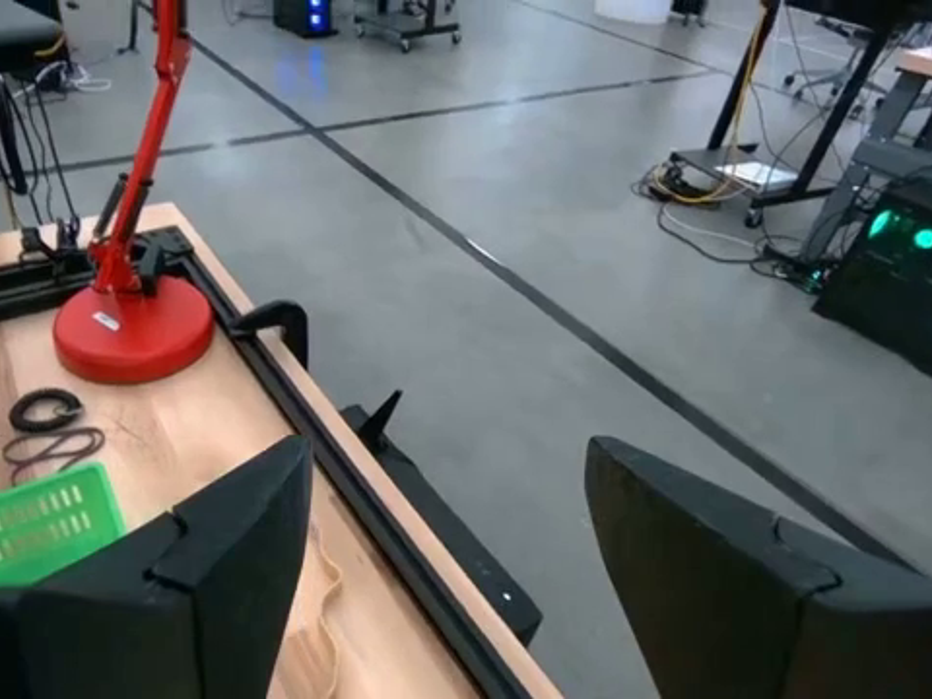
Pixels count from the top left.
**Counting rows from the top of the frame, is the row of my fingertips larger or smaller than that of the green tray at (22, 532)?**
The row number is smaller for the fingertips.

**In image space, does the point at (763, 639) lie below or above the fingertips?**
In the camera image, the point at (763, 639) is below the fingertips.

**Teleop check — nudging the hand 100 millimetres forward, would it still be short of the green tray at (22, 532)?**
yes

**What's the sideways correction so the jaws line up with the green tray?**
Maybe 260 millimetres left.

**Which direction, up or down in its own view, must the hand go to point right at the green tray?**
I'd say down.

